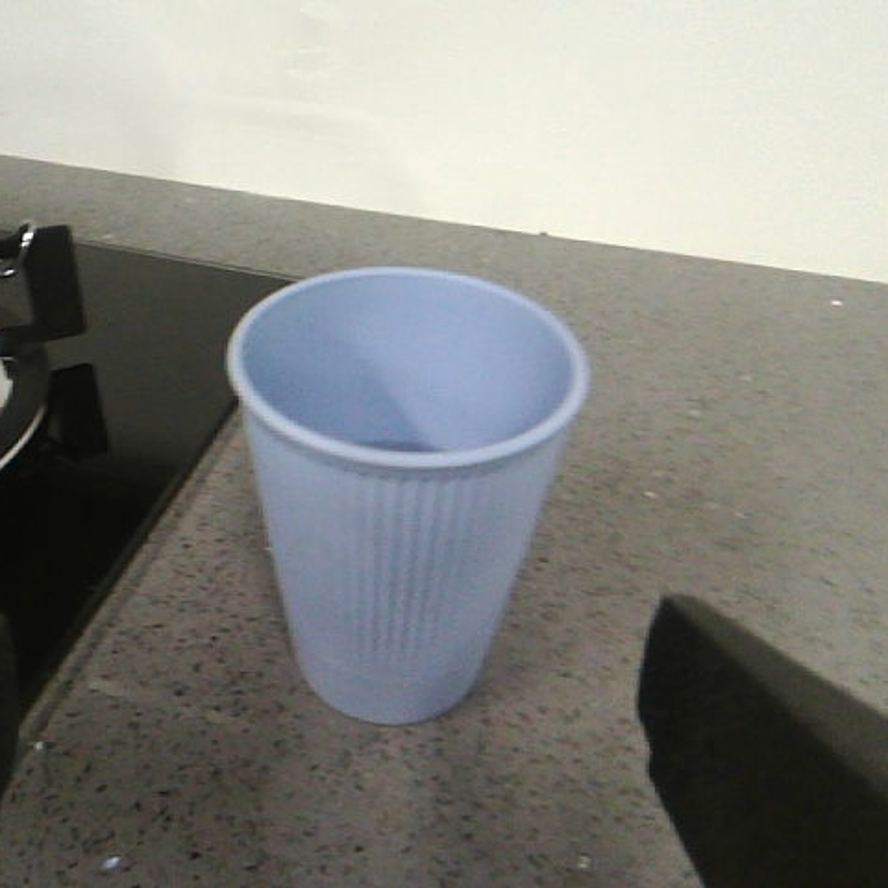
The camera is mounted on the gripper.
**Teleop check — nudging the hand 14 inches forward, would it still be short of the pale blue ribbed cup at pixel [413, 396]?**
nope

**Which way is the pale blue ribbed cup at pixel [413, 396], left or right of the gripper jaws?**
right

